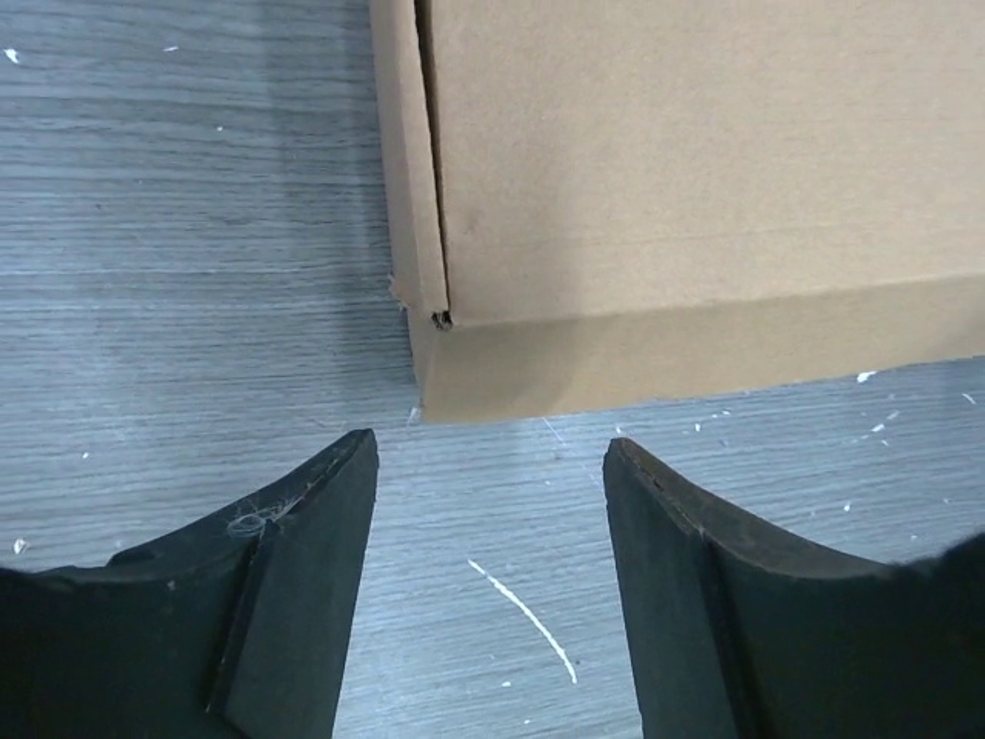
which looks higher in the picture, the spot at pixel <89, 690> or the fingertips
the fingertips
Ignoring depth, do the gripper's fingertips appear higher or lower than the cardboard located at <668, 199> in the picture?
lower
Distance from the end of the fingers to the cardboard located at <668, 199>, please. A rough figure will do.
about 70 mm
